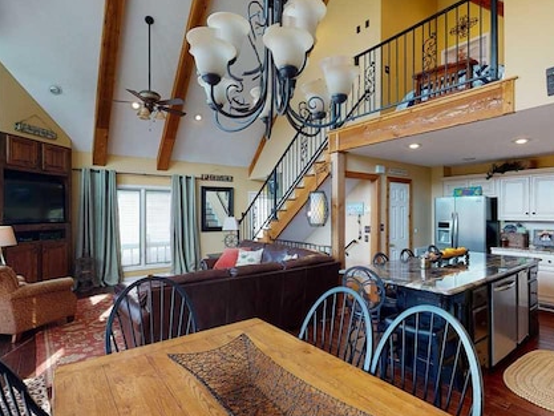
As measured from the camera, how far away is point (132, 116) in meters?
6.52

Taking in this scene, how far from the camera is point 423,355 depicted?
261 cm

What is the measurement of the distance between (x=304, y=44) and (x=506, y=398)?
112 inches

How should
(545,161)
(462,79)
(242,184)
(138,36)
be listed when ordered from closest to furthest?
1. (462,79)
2. (545,161)
3. (138,36)
4. (242,184)

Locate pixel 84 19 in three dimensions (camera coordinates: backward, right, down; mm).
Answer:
(-5208, -2691, -2686)

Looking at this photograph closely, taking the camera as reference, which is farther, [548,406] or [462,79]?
[462,79]

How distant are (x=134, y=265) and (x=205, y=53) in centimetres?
624

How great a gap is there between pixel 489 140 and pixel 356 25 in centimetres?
297

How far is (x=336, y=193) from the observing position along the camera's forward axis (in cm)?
460

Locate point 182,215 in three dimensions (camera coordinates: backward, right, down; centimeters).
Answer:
(-746, -194, 17)

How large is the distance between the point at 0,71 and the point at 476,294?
671 centimetres

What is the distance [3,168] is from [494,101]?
637 cm

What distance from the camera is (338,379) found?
1306 mm

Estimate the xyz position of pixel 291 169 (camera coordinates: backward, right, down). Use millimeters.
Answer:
(-6775, 338, -769)

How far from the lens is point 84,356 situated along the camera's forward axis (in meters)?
3.51

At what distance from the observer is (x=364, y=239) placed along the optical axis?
5.69m

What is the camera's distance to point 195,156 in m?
7.61

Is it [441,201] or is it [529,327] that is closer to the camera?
[529,327]

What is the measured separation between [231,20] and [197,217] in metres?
5.92

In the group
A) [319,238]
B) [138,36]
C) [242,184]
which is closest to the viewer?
[138,36]

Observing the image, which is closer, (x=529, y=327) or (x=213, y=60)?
(x=213, y=60)

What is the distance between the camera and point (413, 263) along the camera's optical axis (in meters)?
3.35

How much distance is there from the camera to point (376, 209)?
5221 millimetres
